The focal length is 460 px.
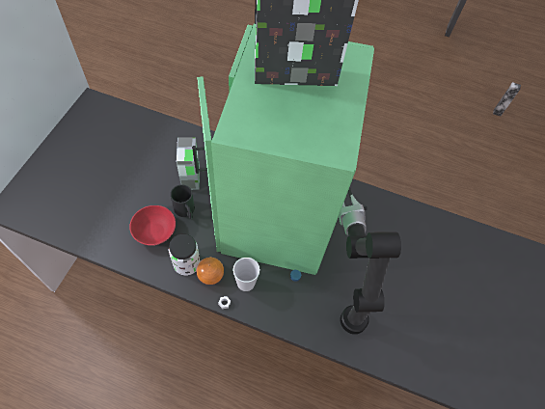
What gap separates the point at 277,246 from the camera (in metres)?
1.361

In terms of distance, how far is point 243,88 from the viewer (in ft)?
3.567

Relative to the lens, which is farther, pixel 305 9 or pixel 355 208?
pixel 355 208

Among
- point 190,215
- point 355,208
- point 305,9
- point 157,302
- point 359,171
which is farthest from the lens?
point 359,171

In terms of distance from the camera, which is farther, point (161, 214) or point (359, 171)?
point (359, 171)

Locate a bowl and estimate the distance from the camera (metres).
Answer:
(152, 225), 1.528 metres

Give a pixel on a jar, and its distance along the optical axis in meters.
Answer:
(184, 254), 1.342 meters

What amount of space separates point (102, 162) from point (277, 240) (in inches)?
29.42

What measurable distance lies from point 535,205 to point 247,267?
1874mm

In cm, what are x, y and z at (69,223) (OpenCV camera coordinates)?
(-67.4, 6.3, 151.7)

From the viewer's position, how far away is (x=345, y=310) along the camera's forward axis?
54.58 inches

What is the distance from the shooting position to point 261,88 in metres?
1.091

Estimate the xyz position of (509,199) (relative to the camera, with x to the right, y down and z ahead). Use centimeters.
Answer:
(129.1, -2.8, 253.3)

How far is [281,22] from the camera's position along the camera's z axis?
3.120ft

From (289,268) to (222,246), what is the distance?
22.9cm

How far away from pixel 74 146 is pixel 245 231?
793mm

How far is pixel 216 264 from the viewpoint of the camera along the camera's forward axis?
139.5 centimetres

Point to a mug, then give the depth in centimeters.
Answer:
(182, 196), 156.9 centimeters

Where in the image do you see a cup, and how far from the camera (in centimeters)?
(246, 273), 144.7 centimeters

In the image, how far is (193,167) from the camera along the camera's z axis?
1.497 m

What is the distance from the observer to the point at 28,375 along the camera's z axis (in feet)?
6.296
